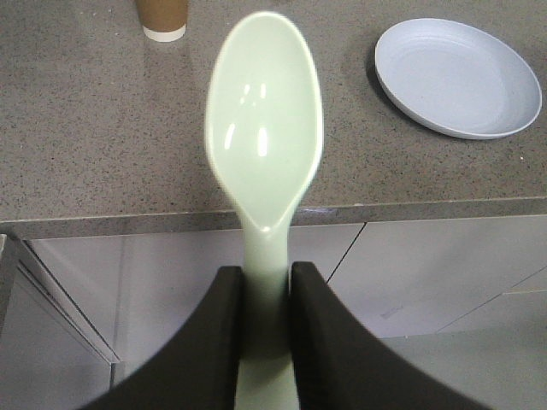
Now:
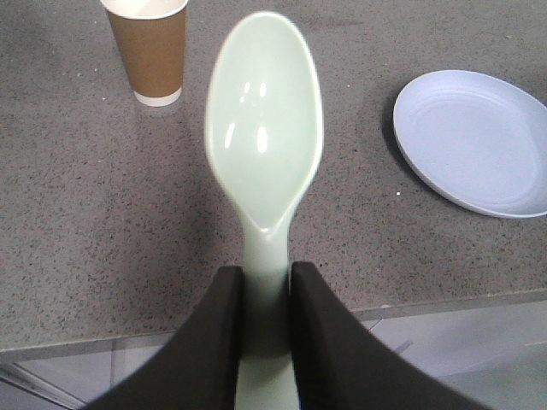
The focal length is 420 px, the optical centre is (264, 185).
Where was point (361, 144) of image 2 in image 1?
[345, 80]
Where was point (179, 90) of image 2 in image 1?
[183, 27]
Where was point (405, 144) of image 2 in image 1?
[384, 77]
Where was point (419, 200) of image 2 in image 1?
[394, 125]
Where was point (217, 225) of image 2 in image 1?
hidden
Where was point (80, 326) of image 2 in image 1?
[95, 206]
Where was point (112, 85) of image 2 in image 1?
[124, 23]
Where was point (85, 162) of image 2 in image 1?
[100, 83]
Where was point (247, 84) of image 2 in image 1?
moved
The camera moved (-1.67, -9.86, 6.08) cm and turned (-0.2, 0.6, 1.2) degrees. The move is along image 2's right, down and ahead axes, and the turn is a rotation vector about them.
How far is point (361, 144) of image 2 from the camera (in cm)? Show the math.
In image 1: (345, 80)
Lens distortion: small
Corrected for the turn = (345, 80) rotated by (0.2, -0.6, -1.2) degrees = (338, 77)
Disparity in y = 77 − 144 = -67 px
Pixels from centre = 77 − 185 = -108 px
Depth = (focal length × move down − pixels from centre × move ahead) ÷ disparity = (420 × (-9.86) − (-108) × 6.08) ÷ (-67) = (-4141.2 − (-656.64)) ÷ (-67) = -3484.56 ÷ (-67) = 52.0 cm
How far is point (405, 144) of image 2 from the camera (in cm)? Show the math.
In image 1: (384, 77)
Lens distortion: small
Corrected for the turn = (384, 77) rotated by (0.2, -0.6, -1.2) degrees = (377, 73)
Disparity in y = 73 − 144 = -71 px
Pixels from centre = 73 − 185 = -112 px
Depth = (focal length × move down − pixels from centre × move ahead) ÷ disparity = (420 × (-9.86) − (-112) × 6.08) ÷ (-71) = (-4141.2 − (-680.96)) ÷ (-71) = -3460.24 ÷ (-71) = 48.7 cm
